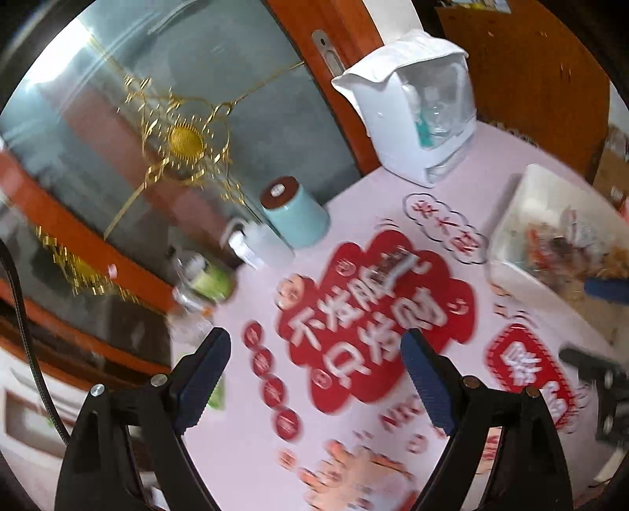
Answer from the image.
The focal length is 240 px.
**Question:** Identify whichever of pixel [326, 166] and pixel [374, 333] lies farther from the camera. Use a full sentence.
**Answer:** Between pixel [326, 166] and pixel [374, 333], the greater distance from the camera belongs to pixel [326, 166].

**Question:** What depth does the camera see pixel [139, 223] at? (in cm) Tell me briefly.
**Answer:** The picture puts pixel [139, 223] at a depth of 46.2 centimetres.

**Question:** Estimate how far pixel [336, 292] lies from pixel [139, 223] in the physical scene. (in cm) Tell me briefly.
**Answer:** Pixel [139, 223] and pixel [336, 292] are 48.3 centimetres apart.

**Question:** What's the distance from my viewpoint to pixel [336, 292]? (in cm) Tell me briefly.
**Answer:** The distance from the camera to pixel [336, 292] is 46.1 centimetres.

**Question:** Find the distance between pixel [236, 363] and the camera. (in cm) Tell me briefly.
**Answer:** Pixel [236, 363] is at a depth of 48.2 centimetres.

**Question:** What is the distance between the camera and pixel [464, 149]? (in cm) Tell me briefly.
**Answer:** Measured from the camera, pixel [464, 149] is 45.6 centimetres away.

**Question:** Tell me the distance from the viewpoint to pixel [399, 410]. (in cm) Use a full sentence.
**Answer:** The estimated depth of pixel [399, 410] from the camera is 30.1 centimetres.

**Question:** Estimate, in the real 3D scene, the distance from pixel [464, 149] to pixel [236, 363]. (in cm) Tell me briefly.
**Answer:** Going straight from pixel [464, 149] to pixel [236, 363] covers 73.1 centimetres.

